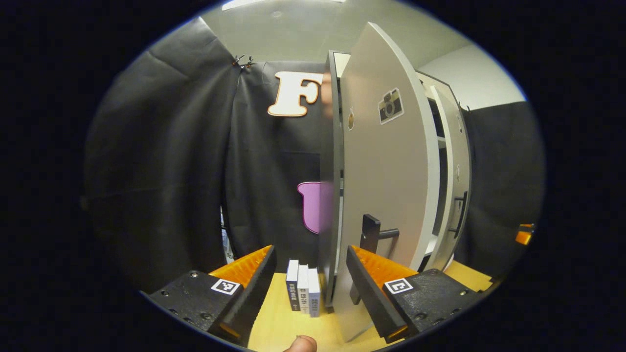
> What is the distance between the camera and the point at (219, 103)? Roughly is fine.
49 cm
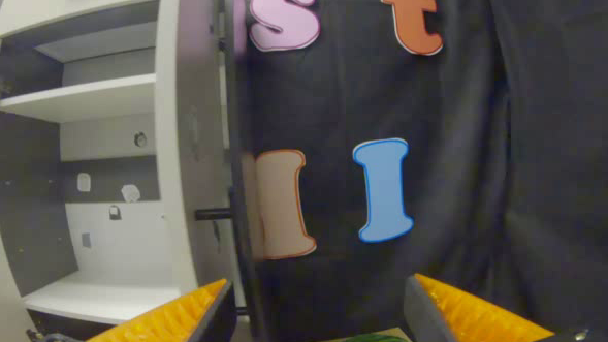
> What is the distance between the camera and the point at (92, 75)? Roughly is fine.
69 cm
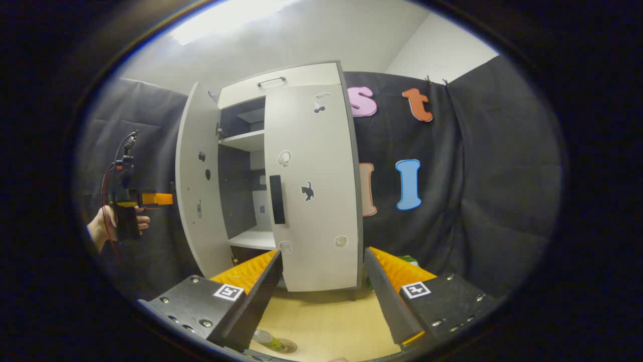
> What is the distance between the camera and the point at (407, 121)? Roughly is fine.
77 cm
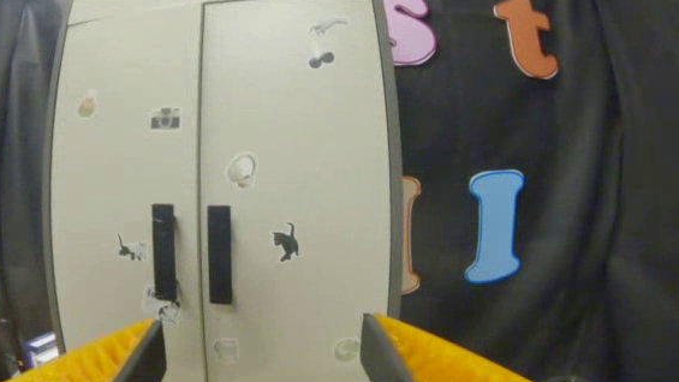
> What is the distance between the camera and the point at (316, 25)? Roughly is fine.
50 cm
